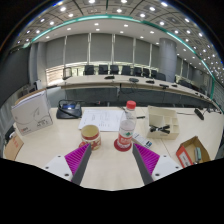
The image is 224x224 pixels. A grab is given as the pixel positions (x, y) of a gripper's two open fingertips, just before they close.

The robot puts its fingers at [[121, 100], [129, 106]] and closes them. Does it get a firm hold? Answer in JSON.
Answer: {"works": false, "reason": "misses"}

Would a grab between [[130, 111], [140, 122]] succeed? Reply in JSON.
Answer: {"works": false, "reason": "finger_hits_object"}

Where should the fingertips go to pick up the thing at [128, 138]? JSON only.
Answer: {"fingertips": [[120, 108], [139, 113]]}

